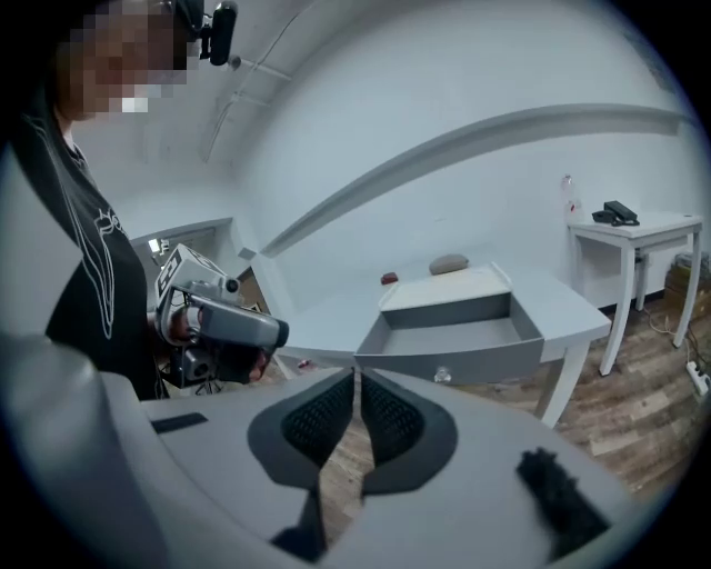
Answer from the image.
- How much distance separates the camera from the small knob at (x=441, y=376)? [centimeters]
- Approximately 17.0 centimetres
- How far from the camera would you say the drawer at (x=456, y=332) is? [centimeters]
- Approximately 25.6 centimetres
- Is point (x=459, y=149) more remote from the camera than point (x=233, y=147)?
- No
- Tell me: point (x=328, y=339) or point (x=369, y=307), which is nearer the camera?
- Point (x=328, y=339)
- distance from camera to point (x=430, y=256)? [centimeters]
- Approximately 114.7 centimetres
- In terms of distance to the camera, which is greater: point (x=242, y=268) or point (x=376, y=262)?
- Point (x=242, y=268)
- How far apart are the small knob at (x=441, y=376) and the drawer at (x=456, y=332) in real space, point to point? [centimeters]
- Approximately 11.4 centimetres
